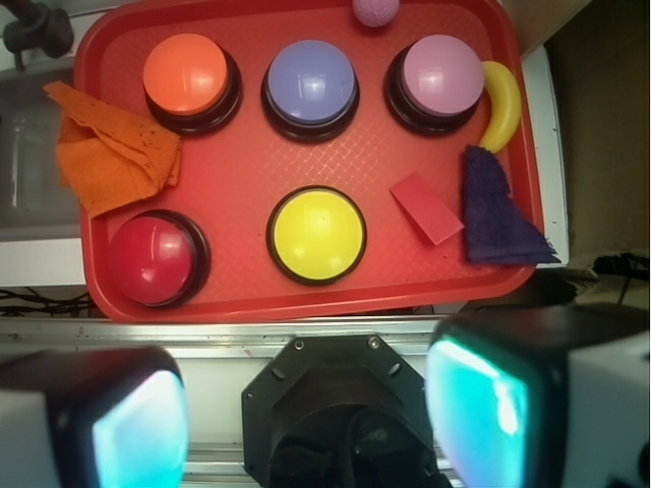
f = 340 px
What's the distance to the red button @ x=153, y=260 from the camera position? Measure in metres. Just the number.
0.276
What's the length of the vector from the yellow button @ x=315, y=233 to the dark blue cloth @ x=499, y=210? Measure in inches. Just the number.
6.5
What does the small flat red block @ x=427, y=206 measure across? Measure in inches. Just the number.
1.3
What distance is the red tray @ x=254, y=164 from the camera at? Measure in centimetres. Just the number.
30.9
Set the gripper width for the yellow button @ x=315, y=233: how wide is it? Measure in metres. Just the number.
0.082
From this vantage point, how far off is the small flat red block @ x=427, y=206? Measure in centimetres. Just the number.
29.3
